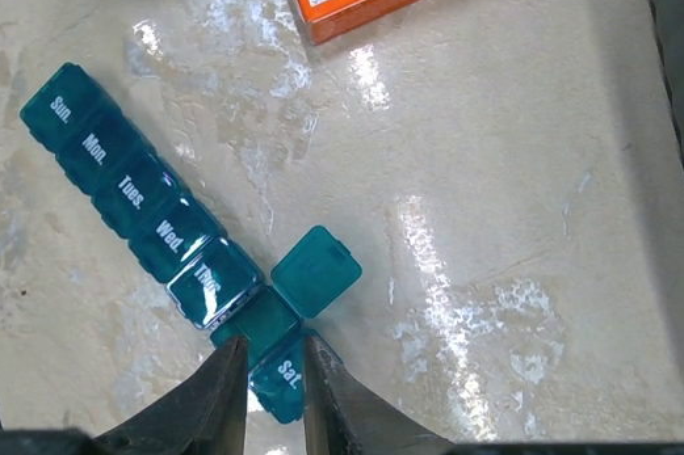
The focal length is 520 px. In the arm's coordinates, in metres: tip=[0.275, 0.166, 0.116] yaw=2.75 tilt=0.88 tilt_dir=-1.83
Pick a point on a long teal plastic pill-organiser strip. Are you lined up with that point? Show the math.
Long teal plastic pill-organiser strip: pixel (217, 286)
Going straight down, the gripper lands at: (304, 324)
Error right in the picture ≈ -0.040 m
Error up in the picture ≈ 0.017 m
Picture right, in the arm's axes = (cos(yaw), sin(yaw)) = (cos(2.75), sin(2.75)) = (-0.924, 0.382)
Picture up, in the arm's axes = (-sin(yaw), cos(yaw)) = (-0.382, -0.924)
Move = error right · picture right + error up · picture up = -0.040 · (-0.924, 0.382) + 0.017 · (-0.382, -0.924) = (0.030, -0.031) m
Target = tip + move = (0.275, 0.166) + (0.030, -0.031) = (0.305, 0.135) m
Distance to move = √(0.030² + (-0.031)²) = 0.043 m
Lined up (within 0.02 m)? 0.043 ≥ 0.02, so no
